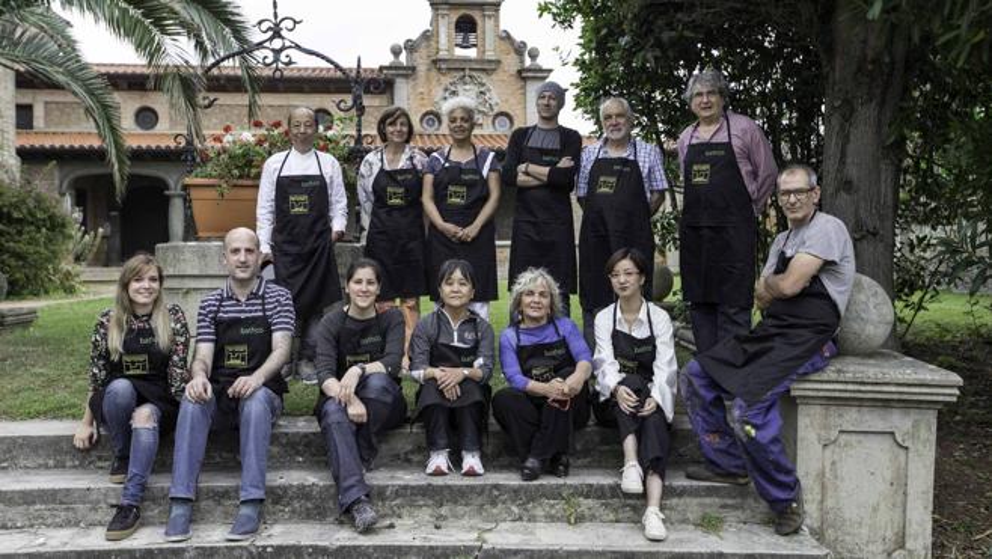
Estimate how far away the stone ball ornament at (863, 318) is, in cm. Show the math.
Edges: (870, 277), (846, 354)
Physical size ~ 38.3 cm
Apparent size = sqrt((870 - 846)**2 + (354 - 277)**2) = 81 px
Focal length ~ 800 px
Distance from the camera = focal length * physical size / apparent size = 800 * 38.3 / 81 = 378.3 cm
